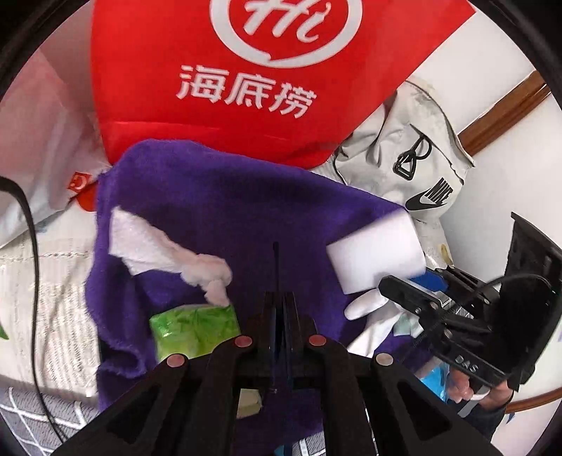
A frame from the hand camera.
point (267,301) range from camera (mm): 108
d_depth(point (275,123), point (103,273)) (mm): 61
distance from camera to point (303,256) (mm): 195
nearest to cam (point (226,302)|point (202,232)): point (226,302)
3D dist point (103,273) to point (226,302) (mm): 77
